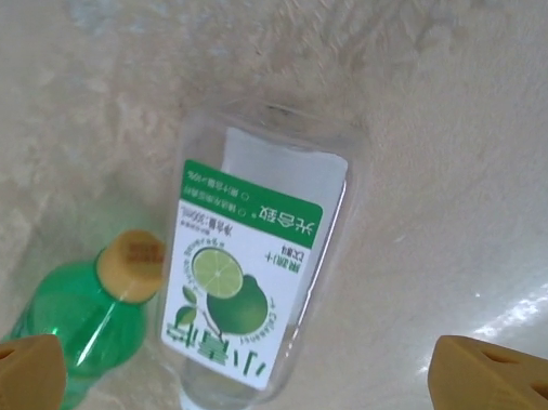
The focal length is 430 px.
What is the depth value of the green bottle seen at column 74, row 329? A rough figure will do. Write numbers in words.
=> nineteen centimetres
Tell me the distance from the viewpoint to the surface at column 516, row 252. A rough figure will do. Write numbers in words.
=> seventeen centimetres
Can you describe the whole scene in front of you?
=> You are looking down at a glossy, mottled grey-beige surface. A clear bottle with a green and white label showing limes and Chinese writing lies near the middle, and a shiny green bottle with a yellowish cap is at its lower left. Two brownish gripper fingertips show at the lower left and right edges of the view.
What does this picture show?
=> It shows a clear plastic bottle with a lime-printed label and a green bottle with a yellowish cap lying on a shiny, mottled floor-like surface, with your gripper's fingers at the edges.
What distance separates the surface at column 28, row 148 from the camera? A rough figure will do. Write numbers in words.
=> twenty-three centimetres
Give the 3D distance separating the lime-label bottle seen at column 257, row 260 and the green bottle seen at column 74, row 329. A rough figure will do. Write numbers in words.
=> ten centimetres
